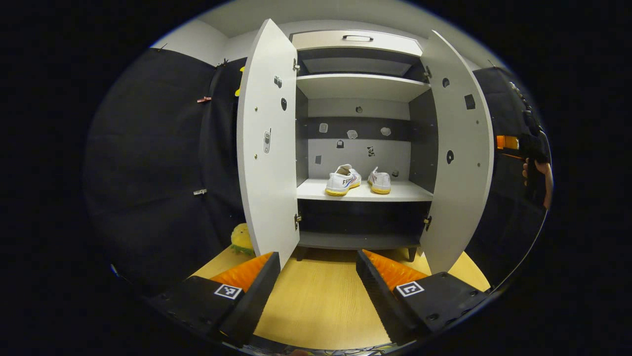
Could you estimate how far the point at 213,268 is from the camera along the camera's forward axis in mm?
438

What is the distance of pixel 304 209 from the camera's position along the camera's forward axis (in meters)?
0.685

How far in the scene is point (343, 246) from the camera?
0.484 meters

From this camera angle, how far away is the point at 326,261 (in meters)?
0.554

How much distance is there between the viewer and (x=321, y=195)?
0.481 meters

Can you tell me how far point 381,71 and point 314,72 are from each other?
1.070 ft

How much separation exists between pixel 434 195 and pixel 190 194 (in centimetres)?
124.1

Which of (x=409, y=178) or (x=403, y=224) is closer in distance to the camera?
(x=403, y=224)

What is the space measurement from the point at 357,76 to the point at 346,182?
40.7cm

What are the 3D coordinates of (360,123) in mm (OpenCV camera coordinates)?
(205, -296, 665)

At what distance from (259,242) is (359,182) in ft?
1.381

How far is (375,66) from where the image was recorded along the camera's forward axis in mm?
488

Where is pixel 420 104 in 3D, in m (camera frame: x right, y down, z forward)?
(0.421, -0.350, 0.462)

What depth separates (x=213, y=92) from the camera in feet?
2.510

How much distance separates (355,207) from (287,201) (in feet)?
1.391

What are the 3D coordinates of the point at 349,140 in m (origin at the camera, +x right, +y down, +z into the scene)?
(0.152, -0.208, 0.694)

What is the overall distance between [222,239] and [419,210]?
1265mm

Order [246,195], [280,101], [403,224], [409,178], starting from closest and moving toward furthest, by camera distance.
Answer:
[246,195] → [280,101] → [403,224] → [409,178]

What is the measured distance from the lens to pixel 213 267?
0.448 m

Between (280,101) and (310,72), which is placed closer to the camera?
(280,101)

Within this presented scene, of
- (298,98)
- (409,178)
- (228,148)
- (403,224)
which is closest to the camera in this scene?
(298,98)

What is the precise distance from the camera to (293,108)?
41.3 centimetres

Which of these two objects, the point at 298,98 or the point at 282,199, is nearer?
the point at 282,199
